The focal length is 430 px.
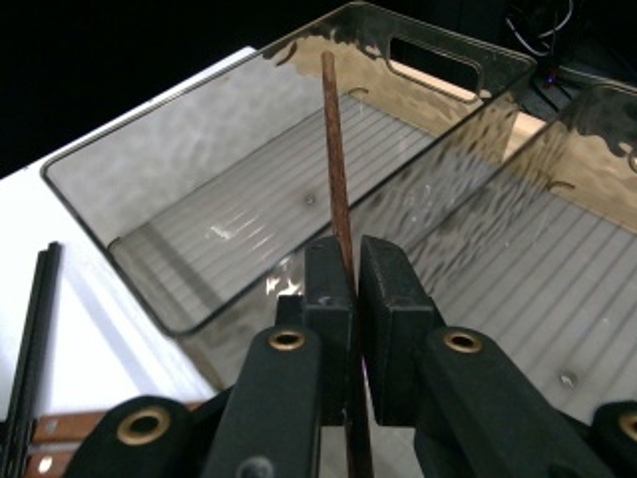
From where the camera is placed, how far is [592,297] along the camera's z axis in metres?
0.241

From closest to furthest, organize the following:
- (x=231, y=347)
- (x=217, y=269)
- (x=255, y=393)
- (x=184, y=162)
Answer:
1. (x=255, y=393)
2. (x=231, y=347)
3. (x=217, y=269)
4. (x=184, y=162)

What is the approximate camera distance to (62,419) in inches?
8.41

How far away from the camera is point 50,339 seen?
0.255 metres

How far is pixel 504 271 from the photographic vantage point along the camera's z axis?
0.841 ft

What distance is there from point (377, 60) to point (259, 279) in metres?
0.253

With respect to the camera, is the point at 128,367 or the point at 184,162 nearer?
the point at 128,367

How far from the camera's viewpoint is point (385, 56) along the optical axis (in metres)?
0.347

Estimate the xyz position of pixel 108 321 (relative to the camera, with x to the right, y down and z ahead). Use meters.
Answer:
(-0.128, 0.050, 0.259)

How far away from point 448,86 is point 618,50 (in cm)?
139.1

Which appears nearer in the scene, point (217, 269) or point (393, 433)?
point (393, 433)

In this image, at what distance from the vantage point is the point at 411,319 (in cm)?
7.3

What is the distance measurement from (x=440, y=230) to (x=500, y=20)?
114.3 cm

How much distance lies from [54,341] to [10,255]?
0.300 feet

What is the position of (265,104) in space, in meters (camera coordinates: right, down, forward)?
(-0.041, -0.103, 0.330)

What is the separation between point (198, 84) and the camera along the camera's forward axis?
0.923 feet

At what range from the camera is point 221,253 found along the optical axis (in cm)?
28.3

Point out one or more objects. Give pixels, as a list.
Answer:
- chopstick (335,150)
